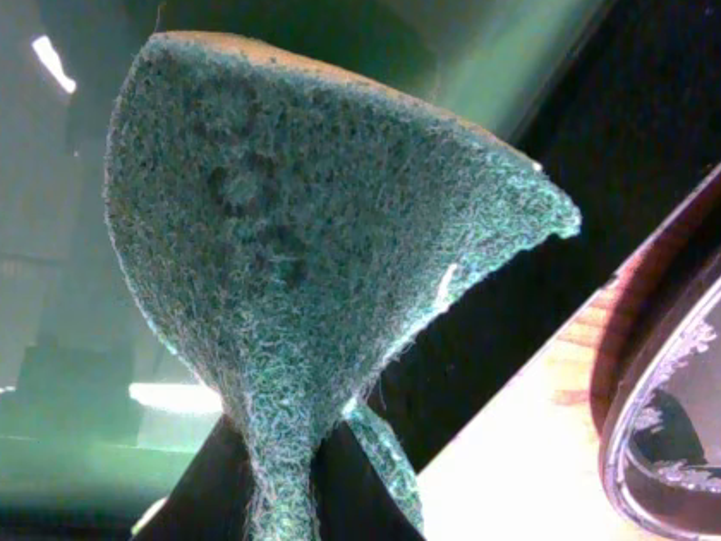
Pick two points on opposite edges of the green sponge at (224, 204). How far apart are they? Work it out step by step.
True span ≈ 5.2 cm
Edges: (116, 111), (397, 352)
Span in the image = sqrt((397 - 116)^2 + (352 - 111)^2) = 370 px
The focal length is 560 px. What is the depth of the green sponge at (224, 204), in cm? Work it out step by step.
Distance = focal length * true span / span in the image = 560 * 5.2 / 370 = 7.9 cm
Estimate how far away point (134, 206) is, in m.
0.08
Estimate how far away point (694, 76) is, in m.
0.09
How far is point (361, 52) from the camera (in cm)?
10.2
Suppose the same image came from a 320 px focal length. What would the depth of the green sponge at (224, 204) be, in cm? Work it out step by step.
Distance = focal length * true span / span in the image = 320 * 5.2 / 370 = 4.5 cm
